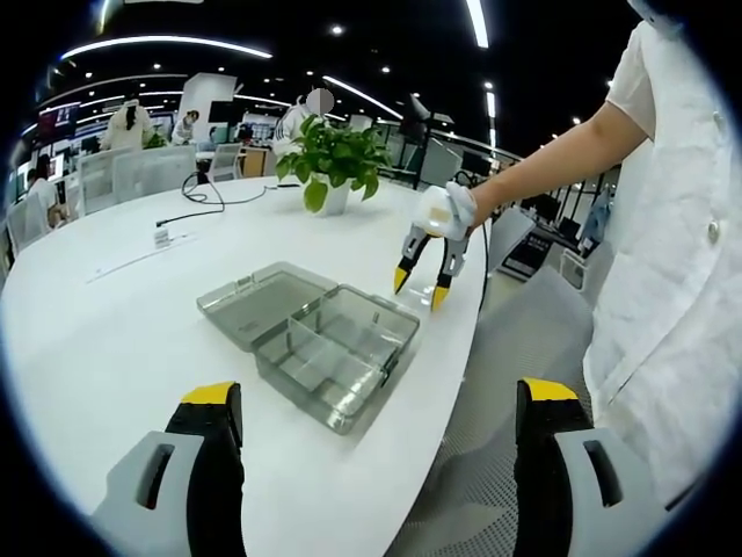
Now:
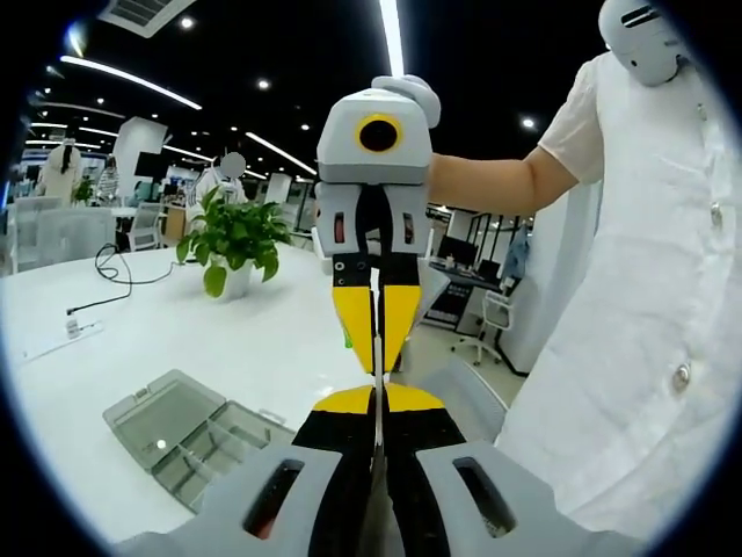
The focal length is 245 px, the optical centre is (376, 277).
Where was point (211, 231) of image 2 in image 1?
[312, 151]
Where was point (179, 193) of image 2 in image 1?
[254, 137]
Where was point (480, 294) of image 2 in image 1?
[558, 250]
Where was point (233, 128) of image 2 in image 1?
[309, 72]
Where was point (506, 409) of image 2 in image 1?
[592, 308]
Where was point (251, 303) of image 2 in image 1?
[350, 219]
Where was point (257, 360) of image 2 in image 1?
[361, 262]
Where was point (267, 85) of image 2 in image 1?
[341, 30]
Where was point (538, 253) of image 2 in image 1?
[617, 221]
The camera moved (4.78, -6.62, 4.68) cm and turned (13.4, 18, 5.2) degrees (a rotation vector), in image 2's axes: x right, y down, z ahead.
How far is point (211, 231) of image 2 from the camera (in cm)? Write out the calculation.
Same point in image 1: (312, 151)
Lens distortion: too large to triangulate
Depth: about 55.7 cm
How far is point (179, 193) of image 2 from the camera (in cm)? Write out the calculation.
Same point in image 1: (254, 137)
Lens distortion: too large to triangulate
Depth: about 356.4 cm
